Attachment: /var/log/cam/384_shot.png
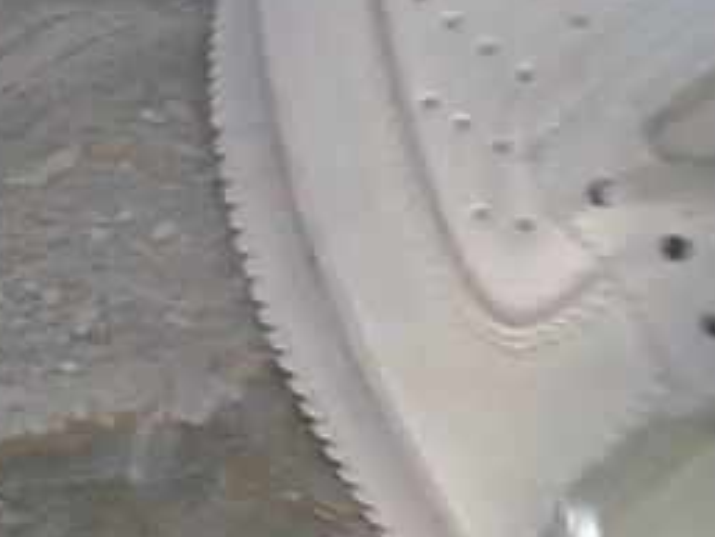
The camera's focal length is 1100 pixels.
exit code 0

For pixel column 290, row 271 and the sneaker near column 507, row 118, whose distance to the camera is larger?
pixel column 290, row 271
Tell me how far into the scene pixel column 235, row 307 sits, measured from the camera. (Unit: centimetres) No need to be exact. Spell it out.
twenty-one centimetres
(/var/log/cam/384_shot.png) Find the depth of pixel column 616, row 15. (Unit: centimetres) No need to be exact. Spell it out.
seventeen centimetres
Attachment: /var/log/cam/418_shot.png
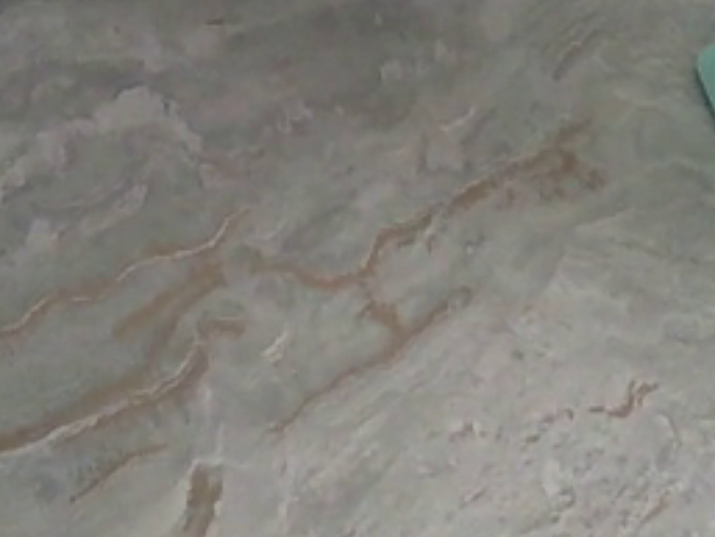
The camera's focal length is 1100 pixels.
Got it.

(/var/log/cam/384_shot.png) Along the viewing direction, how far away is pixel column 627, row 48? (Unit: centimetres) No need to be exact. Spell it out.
seventeen centimetres
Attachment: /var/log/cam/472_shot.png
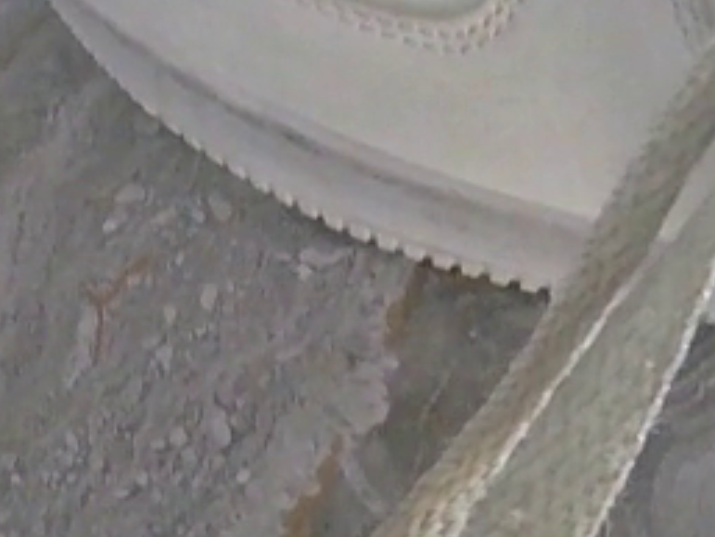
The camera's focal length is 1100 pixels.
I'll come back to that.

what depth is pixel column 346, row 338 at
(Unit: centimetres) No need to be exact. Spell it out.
eighteen centimetres
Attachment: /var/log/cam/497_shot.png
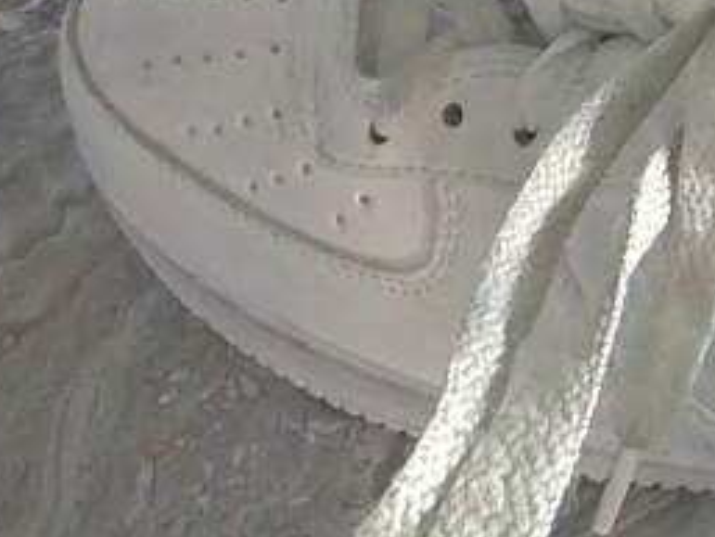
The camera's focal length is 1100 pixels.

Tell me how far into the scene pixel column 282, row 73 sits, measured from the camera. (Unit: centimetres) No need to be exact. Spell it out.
nineteen centimetres
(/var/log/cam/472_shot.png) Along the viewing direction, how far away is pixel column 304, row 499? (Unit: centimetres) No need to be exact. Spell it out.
eighteen centimetres
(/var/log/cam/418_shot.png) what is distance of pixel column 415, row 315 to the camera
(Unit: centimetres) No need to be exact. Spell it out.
twenty centimetres
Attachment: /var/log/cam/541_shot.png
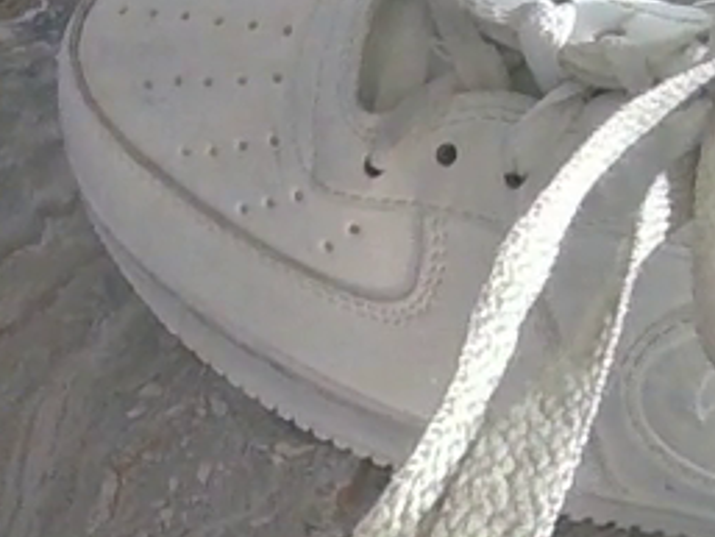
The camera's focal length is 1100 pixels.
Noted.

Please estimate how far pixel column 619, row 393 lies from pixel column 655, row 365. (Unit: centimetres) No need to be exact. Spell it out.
one centimetre
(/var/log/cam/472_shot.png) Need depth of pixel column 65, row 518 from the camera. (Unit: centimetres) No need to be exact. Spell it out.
nineteen centimetres
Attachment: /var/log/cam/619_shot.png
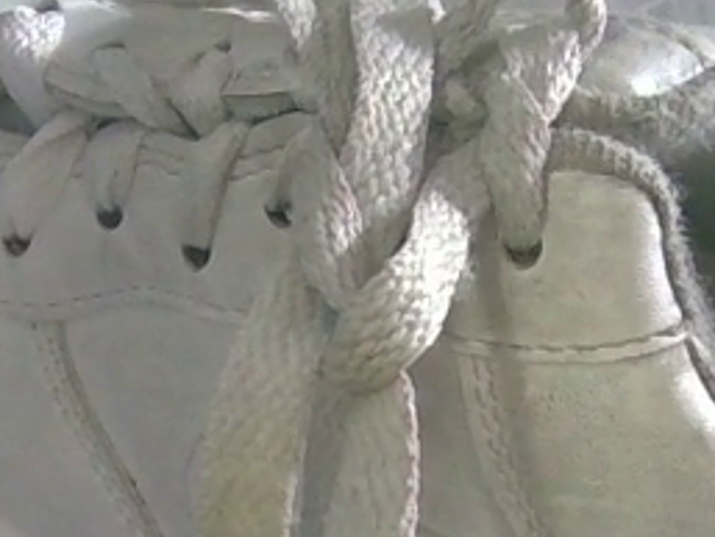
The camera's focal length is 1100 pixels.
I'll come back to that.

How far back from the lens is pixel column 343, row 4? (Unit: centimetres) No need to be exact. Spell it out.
eleven centimetres
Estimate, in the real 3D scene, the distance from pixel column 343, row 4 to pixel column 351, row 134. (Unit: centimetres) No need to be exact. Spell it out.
two centimetres
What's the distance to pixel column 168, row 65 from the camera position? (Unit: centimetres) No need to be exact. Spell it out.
thirteen centimetres
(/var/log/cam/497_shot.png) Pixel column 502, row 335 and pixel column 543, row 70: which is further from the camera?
pixel column 543, row 70
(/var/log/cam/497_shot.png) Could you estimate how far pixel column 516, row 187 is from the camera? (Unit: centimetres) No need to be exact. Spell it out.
eighteen centimetres
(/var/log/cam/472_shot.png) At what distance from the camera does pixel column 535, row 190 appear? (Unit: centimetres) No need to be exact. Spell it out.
fifteen centimetres
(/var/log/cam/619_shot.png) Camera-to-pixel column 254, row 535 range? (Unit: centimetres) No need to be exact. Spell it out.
ten centimetres
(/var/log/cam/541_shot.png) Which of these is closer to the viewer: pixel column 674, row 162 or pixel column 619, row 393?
pixel column 674, row 162
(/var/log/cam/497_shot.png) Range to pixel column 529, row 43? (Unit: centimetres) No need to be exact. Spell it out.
seventeen centimetres
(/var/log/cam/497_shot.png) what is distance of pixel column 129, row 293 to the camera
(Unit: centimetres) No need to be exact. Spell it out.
twenty-six centimetres
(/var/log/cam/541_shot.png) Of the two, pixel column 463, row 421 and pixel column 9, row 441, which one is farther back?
pixel column 9, row 441
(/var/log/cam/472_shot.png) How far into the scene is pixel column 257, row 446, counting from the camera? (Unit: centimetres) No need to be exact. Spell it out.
eighteen centimetres
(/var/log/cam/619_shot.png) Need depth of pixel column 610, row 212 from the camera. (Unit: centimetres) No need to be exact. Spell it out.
ten centimetres
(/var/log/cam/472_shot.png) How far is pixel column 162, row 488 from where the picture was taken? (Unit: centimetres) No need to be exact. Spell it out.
eighteen centimetres
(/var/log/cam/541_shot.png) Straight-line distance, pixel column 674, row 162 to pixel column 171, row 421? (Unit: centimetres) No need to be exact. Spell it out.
fifteen centimetres
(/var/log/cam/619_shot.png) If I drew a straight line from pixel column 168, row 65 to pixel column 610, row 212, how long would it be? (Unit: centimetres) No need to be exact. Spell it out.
five centimetres
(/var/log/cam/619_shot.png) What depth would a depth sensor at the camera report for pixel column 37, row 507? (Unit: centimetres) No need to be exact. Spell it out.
fourteen centimetres
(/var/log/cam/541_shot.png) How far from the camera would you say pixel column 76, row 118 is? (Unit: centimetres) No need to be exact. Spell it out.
twenty-three centimetres
